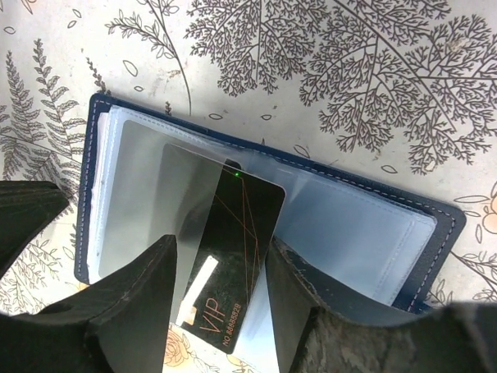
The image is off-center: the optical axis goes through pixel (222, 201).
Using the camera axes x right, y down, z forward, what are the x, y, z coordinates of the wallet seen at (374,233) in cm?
(5.8, 1.2, 13.5)
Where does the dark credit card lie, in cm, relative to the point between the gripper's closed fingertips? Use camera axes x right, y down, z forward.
(1.1, -1.9, -1.0)
